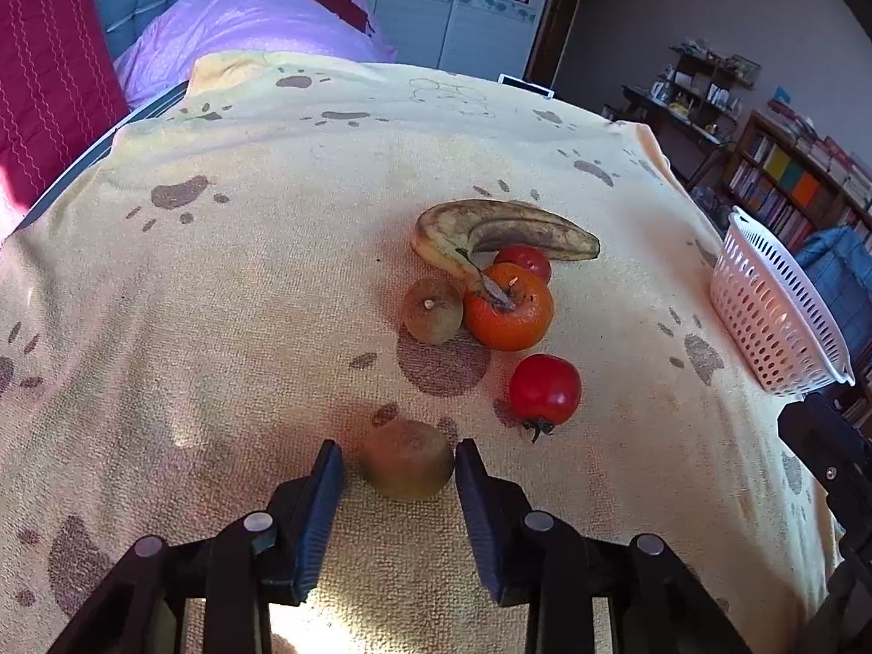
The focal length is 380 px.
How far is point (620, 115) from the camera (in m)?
2.376
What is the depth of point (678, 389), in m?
0.174
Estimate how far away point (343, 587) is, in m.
0.100
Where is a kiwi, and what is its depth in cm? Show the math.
Pixel: (407, 459)
Edge pixels: (362, 451), (452, 470)
Apparent size = √((452 - 362)² + (470 - 451)²) = 92 px
True size ≈ 2.9 cm
Depth = focal length · true size / apparent size = 380 · 2.9 / 92 = 12.0 cm
